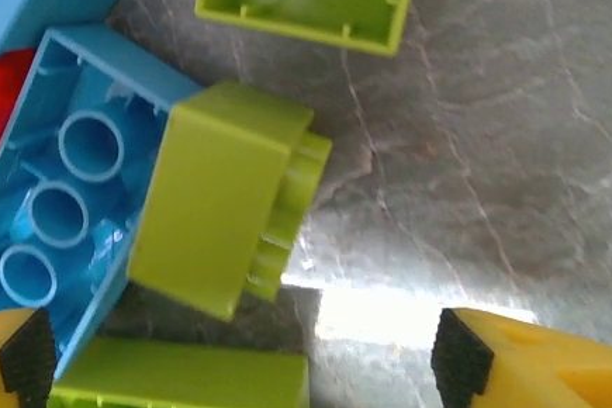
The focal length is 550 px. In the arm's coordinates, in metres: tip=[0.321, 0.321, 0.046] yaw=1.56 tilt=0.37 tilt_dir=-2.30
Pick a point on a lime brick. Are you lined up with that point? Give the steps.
Lime brick: pixel (221, 194)
Where the gripper would land: (278, 263)
Gap right in the image ≈ -0.002 m
Gap up in the image ≈ 0.026 m
Image right, in the arm's axes = (cos(yaw), sin(yaw)) = (cos(1.56), sin(1.56)) = (0.011, 1.000)
Image up, in the arm's axes = (-sin(yaw), cos(yaw)) = (-1.000, 0.011)
Move = gap right × image right + gap up × image up = -0.002 × (0.011, 1.000) + 0.026 × (-1.000, 0.011) = (-0.026, -0.002) m
Goal = tip + move = (0.321, 0.321) + (-0.026, -0.002) = (0.295, 0.319) m
Distance to move = √((-0.026)² + (-0.002)²) = 0.026 m
Lined up (within 0.02 m)? 0.026 ≥ 0.02, so no
